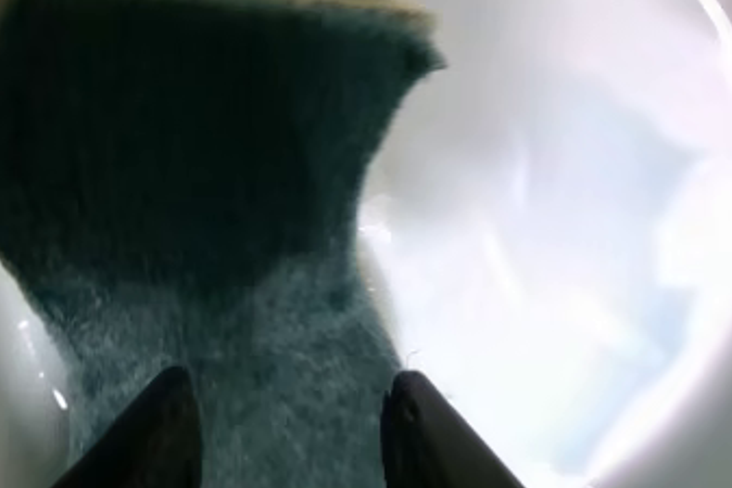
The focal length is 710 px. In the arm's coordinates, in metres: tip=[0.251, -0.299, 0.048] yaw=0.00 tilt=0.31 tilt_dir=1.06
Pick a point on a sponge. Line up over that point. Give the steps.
Sponge: at (187, 103)
Where the gripper would land: (261, 327)
Offset right in the picture ~ -0.012 m
Offset up in the picture ~ 0.039 m
Picture right, in the arm's axes = (cos(yaw), sin(yaw)) = (cos(0.00), sin(0.00)) = (1.000, 0.000)
Picture up, in the arm's axes = (-sin(yaw), cos(yaw)) = (0.000, 1.000)
Move = offset right * picture right + offset up * picture up = -0.012 * (1.000, 0.000) + 0.039 * (0.000, 1.000) = (-0.012, 0.039) m
Target = tip + move = (0.251, -0.299) + (-0.012, 0.039) = (0.239, -0.260) m
Length of the move = sqrt((-0.012)**2 + 0.039**2) = 0.041 m
Lined up to begin with (within 0.02 m)? 0.041 >= 0.02, so no
